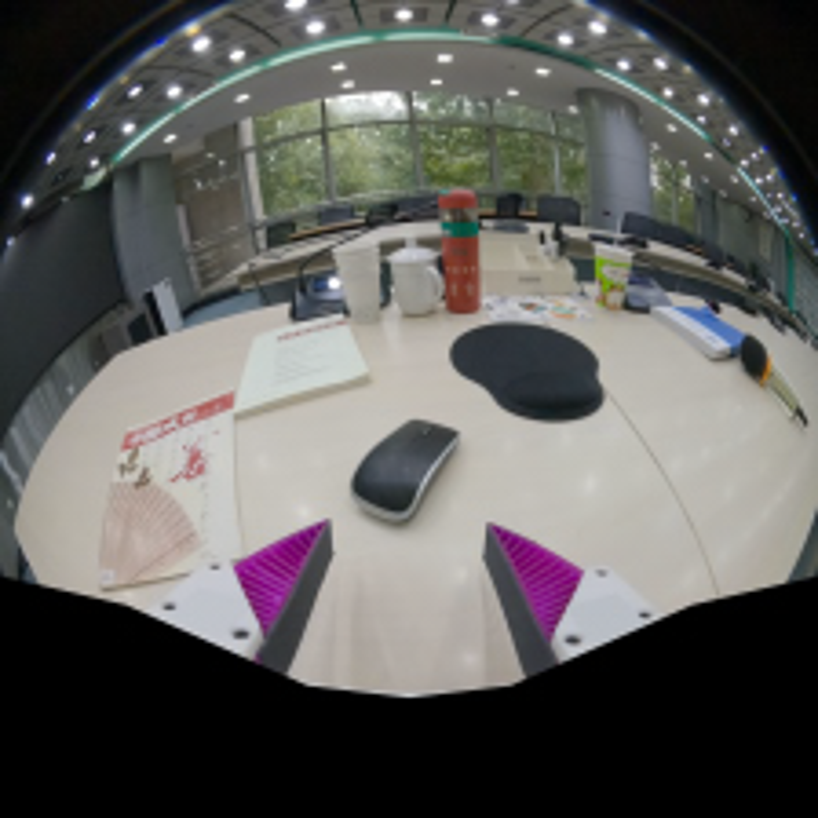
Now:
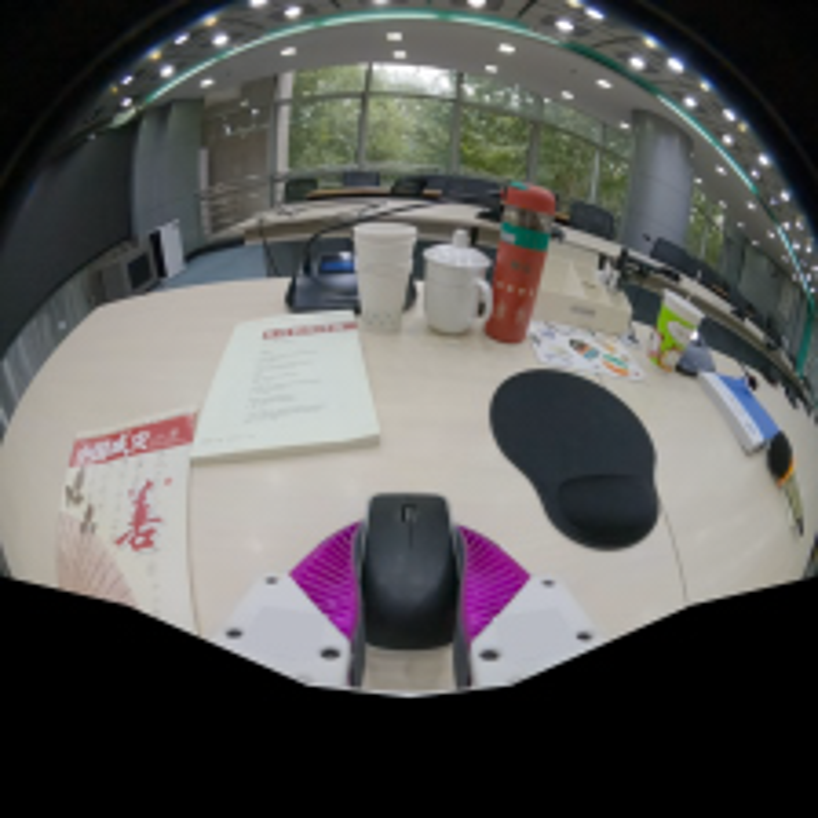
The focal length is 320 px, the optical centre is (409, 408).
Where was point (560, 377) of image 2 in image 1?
[507, 326]
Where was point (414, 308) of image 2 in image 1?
[390, 304]
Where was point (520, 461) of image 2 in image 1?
[473, 376]
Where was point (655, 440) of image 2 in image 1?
[597, 353]
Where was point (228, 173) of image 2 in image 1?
[207, 227]
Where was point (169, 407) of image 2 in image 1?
[210, 394]
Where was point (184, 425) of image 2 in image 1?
[225, 400]
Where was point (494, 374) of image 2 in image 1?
[454, 333]
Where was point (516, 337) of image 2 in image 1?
[472, 307]
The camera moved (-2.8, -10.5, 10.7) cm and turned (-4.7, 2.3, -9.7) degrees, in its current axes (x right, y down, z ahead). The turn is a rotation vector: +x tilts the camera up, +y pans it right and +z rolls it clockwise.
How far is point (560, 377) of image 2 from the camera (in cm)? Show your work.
In image 1: (507, 326)
Lens distortion: too large to triangulate
Depth by eye ≈ 37.3 cm
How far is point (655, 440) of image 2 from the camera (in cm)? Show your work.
In image 1: (597, 353)
Lens distortion: too large to triangulate
Depth by eye ≈ 30.6 cm
